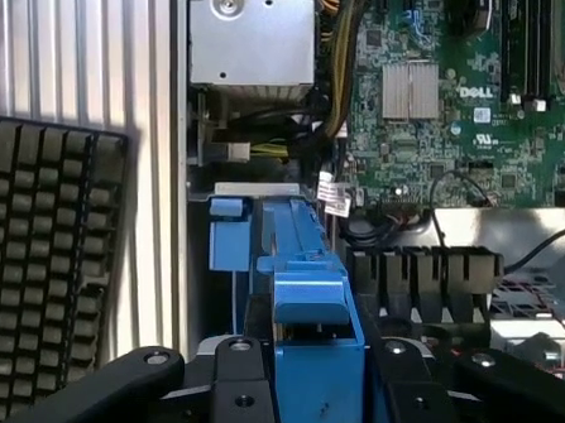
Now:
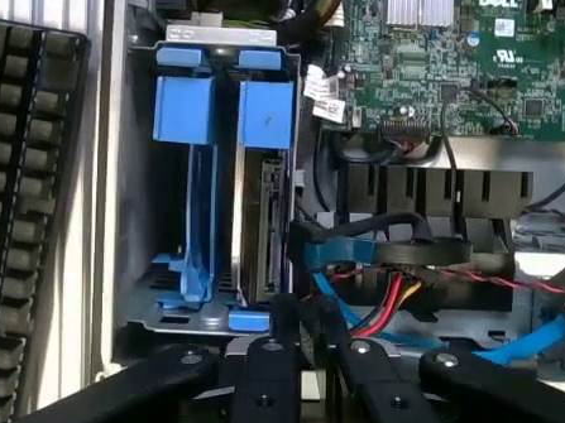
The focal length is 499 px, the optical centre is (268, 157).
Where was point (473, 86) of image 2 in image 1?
[457, 166]
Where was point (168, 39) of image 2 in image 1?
[217, 192]
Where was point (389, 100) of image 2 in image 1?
[387, 180]
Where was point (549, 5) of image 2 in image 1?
[517, 100]
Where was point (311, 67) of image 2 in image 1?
[321, 173]
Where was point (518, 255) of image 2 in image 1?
[493, 323]
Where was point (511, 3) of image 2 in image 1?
[487, 93]
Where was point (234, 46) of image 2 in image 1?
[267, 195]
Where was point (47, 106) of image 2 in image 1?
[101, 201]
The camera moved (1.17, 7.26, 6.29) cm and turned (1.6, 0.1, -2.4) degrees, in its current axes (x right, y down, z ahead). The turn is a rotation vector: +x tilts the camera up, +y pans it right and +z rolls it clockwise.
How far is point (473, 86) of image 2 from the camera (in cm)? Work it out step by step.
Same point in image 1: (457, 166)
Lens distortion: small
Corrected for the turn = (457, 166) rotated by (-1.6, -0.1, 2.4) degrees = (455, 188)
Disparity in y = 188 − 86 = 102 px
Pixels from centre = 188 − 157 = 31 px
Depth = (focal length × move down − pixels from centre × move ahead) / disparity = (499 × 7.26 − 31 × 6.29) / 102 = (3622.74 − 194.99) / 102 = 3427.75 / 102 = 33.6 cm
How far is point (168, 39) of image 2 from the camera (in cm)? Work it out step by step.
Same point in image 1: (217, 192)
Lens distortion: small
Corrected for the turn = (217, 192) rotated by (-1.6, -0.1, 2.4) degrees = (214, 204)
Disparity in y = 204 − 39 = 165 px
Pixels from centre = 204 − 157 = 47 px
Depth = (focal length × move down − pixels from centre × move ahead) / disparity = (499 × 7.26 − 47 × 6.29) / 165 = (3622.74 − 295.63) / 165 = 3327.11 / 165 = 20.2 cm
